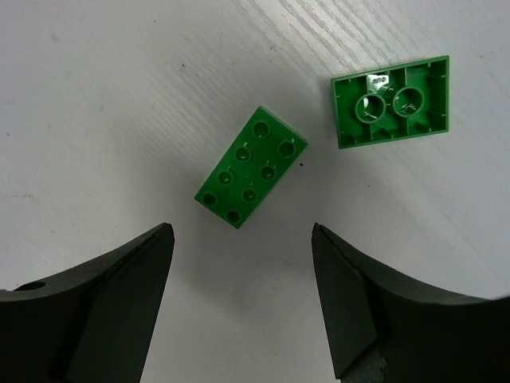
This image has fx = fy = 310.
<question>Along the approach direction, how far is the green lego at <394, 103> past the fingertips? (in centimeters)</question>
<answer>roughly 3.5cm</answer>
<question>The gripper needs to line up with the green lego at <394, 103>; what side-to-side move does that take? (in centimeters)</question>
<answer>6.6cm right</answer>
